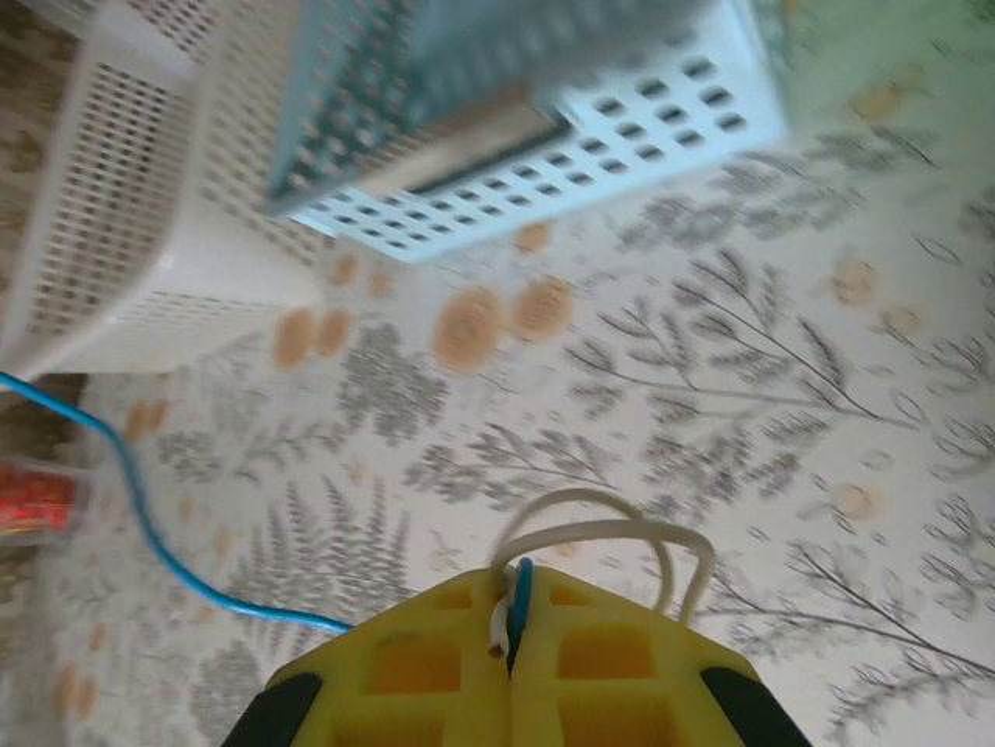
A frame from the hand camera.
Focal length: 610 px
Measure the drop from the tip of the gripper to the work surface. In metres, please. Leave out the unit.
0.120
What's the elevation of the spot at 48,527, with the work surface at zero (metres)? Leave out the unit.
0.023
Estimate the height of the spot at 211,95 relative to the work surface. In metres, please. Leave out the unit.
0.102
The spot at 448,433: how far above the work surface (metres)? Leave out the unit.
0.000
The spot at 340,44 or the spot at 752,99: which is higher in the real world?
spot at 340,44
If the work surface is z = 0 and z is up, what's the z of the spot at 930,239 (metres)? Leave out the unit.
0.000
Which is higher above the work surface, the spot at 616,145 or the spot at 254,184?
spot at 254,184
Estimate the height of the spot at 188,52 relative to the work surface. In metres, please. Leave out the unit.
0.044
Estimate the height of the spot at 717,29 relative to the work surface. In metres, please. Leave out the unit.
0.067
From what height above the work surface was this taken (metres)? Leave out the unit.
0.200
